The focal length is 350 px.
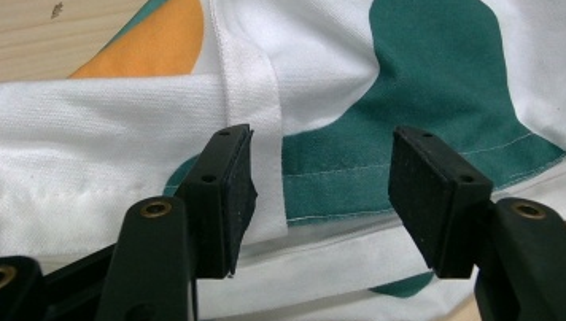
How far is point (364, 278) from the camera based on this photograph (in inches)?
6.16

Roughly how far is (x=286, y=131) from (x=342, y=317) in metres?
0.087

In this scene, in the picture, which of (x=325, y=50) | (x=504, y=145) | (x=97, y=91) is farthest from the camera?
(x=504, y=145)

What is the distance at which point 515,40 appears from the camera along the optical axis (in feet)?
0.645

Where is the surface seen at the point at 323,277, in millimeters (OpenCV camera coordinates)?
(19, 53, 156)

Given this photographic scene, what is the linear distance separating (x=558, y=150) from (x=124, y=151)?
0.691 feet

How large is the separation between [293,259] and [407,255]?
0.186 ft

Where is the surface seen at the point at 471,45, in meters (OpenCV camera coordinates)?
(0.104, -0.063, 0.183)

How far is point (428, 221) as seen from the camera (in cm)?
8.5

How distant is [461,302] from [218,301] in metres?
0.128

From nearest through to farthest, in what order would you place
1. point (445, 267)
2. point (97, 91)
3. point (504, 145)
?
point (445, 267)
point (97, 91)
point (504, 145)

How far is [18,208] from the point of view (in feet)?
0.448

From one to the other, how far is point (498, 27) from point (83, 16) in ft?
0.887

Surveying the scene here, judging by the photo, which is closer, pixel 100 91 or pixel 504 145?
pixel 100 91

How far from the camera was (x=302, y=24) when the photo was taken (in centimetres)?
16.0

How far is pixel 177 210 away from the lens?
7.5 cm

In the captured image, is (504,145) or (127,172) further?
(504,145)

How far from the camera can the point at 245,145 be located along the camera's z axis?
10.2 cm

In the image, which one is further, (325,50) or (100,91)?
(325,50)

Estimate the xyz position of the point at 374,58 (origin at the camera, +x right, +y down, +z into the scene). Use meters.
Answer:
(0.044, -0.049, 0.161)

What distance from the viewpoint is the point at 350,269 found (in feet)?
0.525

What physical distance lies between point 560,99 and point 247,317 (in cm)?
20.4

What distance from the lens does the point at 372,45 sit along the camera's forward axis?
0.522 feet
